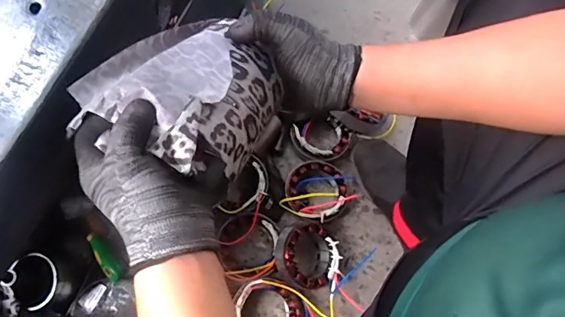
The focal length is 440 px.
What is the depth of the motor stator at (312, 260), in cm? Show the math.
Edges: (274, 257), (343, 257)
Actual size ≈ 12.1 cm
Size in pixels = 343 − 274 = 69 px
Depth = focal length × actual size / size in pixels = 440 × 12.1 / 69 = 77.2 cm
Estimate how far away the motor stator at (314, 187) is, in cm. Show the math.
Edges: (282, 197), (357, 197)
Actual size ≈ 14.0 cm
Size in pixels = 357 − 282 = 75 px
Depth = focal length × actual size / size in pixels = 440 × 14.0 / 75 = 82.1 cm
